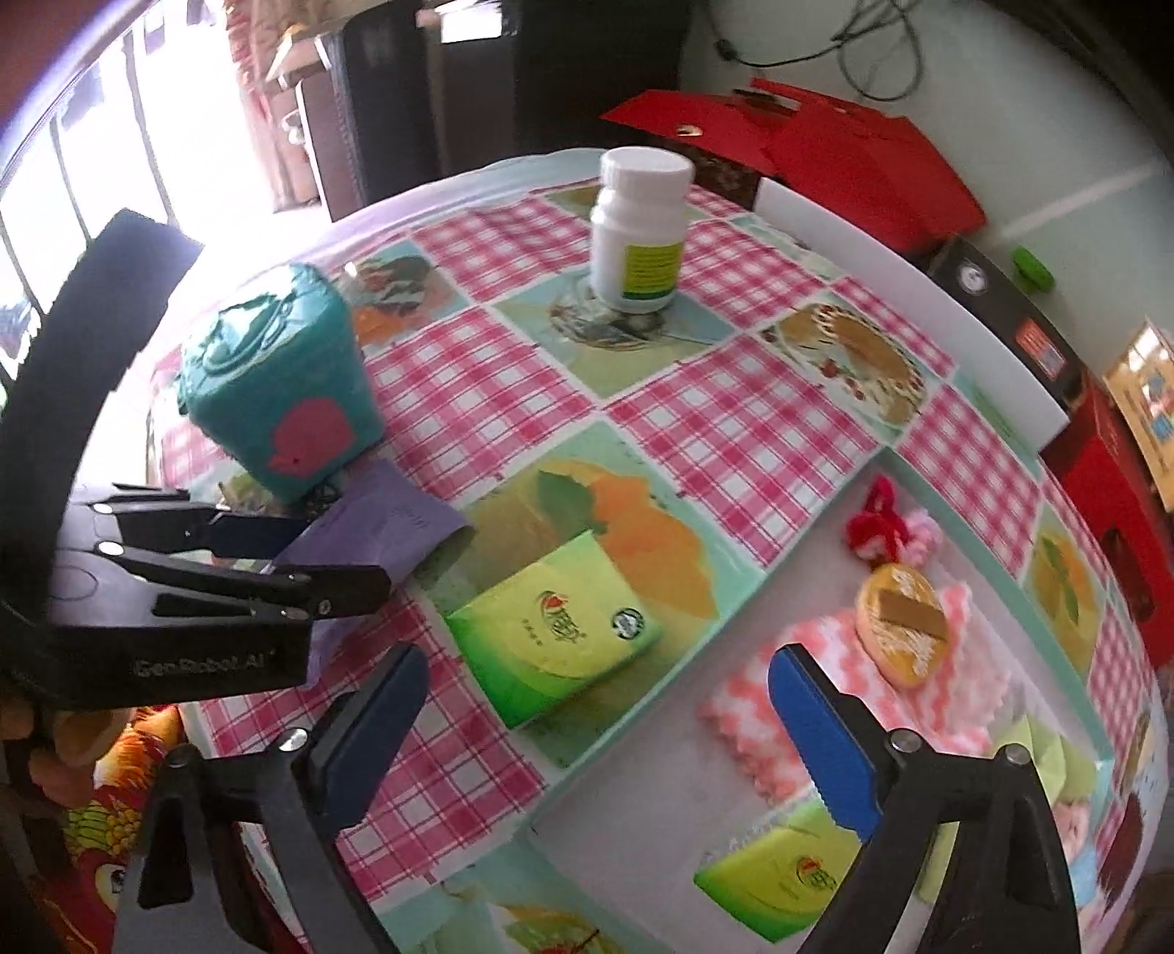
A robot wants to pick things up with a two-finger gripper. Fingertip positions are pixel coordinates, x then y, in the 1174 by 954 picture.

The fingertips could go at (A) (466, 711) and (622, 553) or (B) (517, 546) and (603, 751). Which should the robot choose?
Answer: A

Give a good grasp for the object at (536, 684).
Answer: [[468, 712], [637, 575]]

